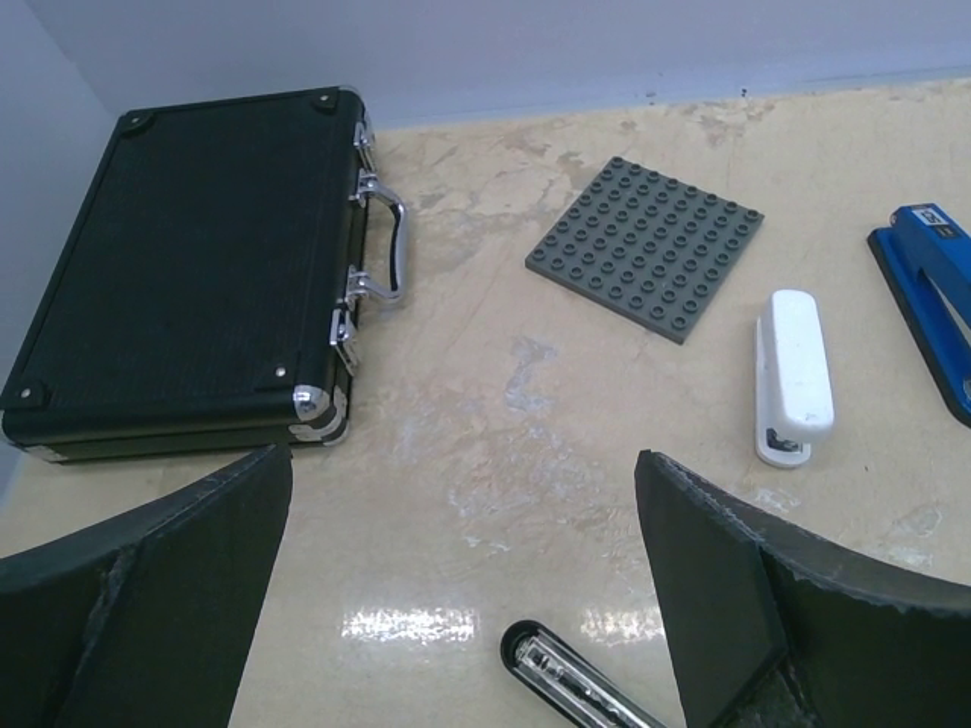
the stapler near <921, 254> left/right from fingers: 282 mm right.
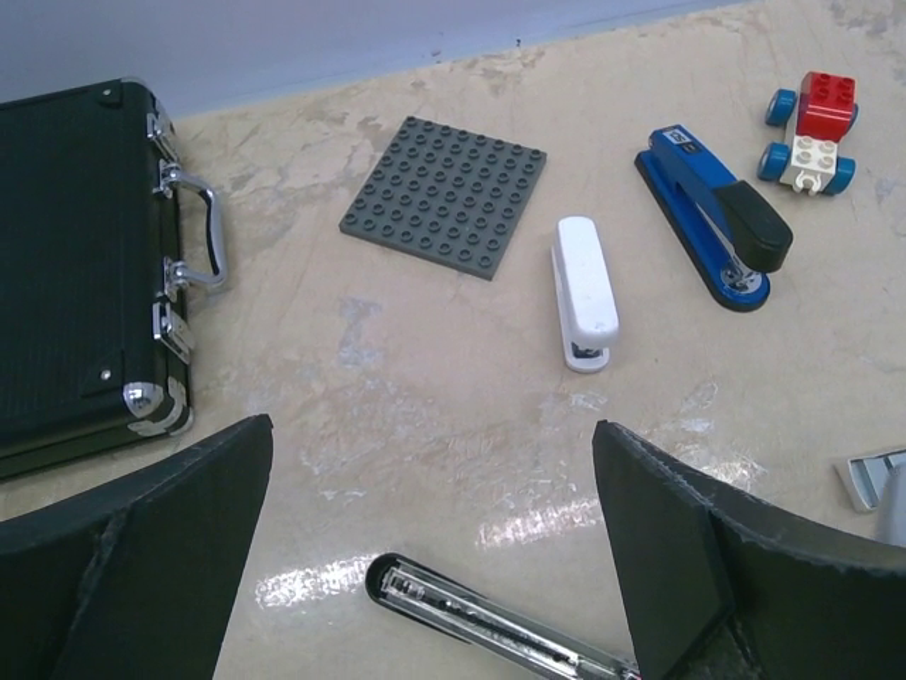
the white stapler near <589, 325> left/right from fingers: 86 mm right.
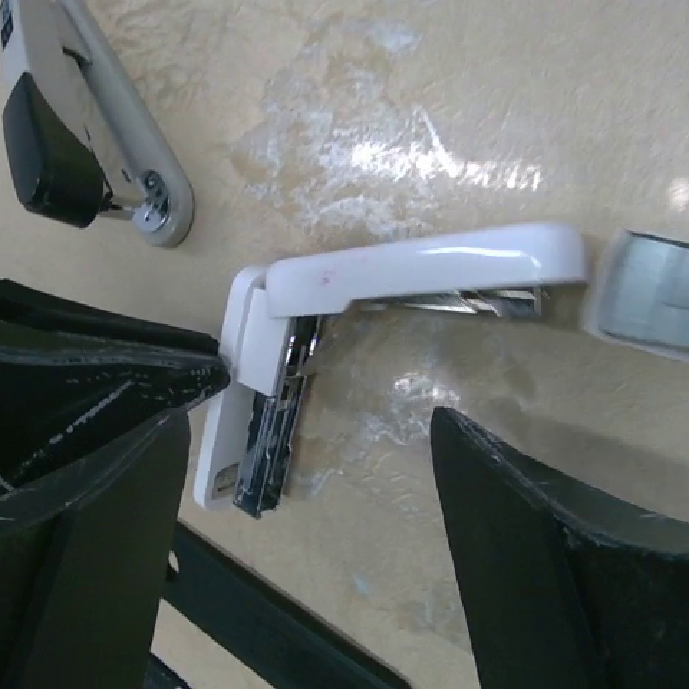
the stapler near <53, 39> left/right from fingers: 118 mm left.
